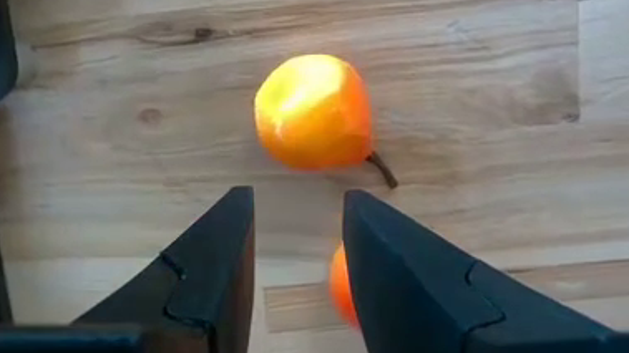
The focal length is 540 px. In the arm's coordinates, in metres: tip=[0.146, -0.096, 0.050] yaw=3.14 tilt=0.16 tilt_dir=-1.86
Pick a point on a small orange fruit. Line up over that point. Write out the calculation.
Small orange fruit: at (311, 103)
Spot straight below the gripper: (280, 167)
Error right in the picture ~ 0.007 m
Error up in the picture ~ 0.017 m
Picture right, in the arm's axes = (cos(yaw), sin(yaw)) = (cos(3.14), sin(3.14)) = (-1.000, 0.002)
Picture up, in the arm's axes = (-sin(yaw), cos(yaw)) = (-0.002, -1.000)
Move = error right * picture right + error up * picture up = 0.007 * (-1.000, 0.002) + 0.017 * (-0.002, -1.000) = (-0.007, -0.017) m
Target = tip + move = (0.146, -0.096) + (-0.007, -0.017) = (0.139, -0.113) m
Distance to move = sqrt((-0.007)**2 + (-0.017)**2) = 0.018 m
Lined up before moving (within 0.02 m)? 0.018 < 0.02, so yes
